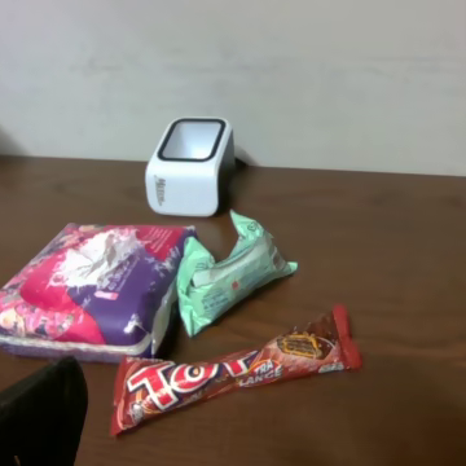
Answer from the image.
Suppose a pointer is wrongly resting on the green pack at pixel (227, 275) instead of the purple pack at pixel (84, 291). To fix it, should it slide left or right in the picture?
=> left
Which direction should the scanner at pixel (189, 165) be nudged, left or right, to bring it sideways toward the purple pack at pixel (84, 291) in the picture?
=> left
